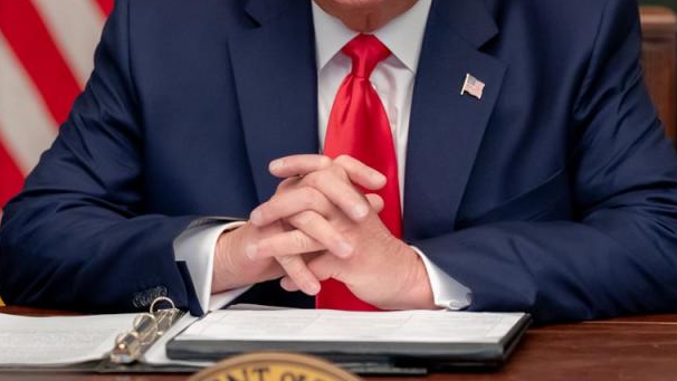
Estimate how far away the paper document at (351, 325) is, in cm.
269.8
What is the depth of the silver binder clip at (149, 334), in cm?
270.9
